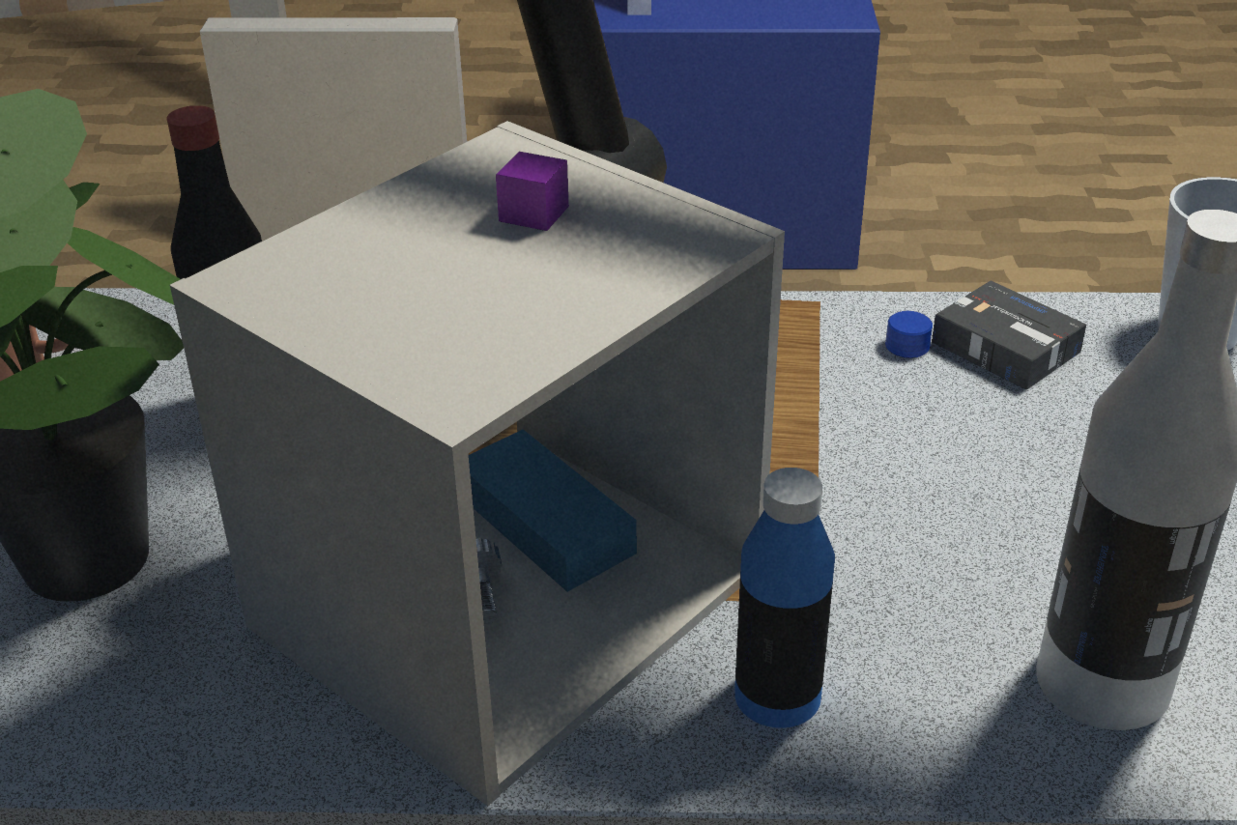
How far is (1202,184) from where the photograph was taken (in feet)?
3.69

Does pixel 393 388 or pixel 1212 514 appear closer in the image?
pixel 393 388

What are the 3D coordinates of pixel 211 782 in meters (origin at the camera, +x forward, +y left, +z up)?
(0.820, 0.222, -0.202)

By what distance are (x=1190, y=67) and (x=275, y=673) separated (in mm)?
3069

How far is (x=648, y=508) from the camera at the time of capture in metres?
0.99

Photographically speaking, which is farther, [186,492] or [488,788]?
[186,492]

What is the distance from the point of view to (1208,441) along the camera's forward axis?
72.8 centimetres

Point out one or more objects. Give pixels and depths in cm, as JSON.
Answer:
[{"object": "cylinder", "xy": [908, 334], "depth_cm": 112.3}, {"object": "box", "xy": [1008, 334], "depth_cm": 111.2}]

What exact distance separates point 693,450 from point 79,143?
15.77 inches

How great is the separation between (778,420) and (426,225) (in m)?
0.35

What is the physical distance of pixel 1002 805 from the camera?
80.2cm

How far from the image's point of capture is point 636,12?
250.2 cm

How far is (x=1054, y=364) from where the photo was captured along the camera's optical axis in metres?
1.11

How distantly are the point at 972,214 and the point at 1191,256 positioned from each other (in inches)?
88.09

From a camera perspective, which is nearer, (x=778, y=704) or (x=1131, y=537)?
(x=1131, y=537)

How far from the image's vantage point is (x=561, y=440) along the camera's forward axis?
1.02 meters

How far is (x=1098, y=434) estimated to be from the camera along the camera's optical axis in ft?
2.48

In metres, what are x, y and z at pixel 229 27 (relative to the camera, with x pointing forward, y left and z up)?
(2.506, 0.647, 0.641)
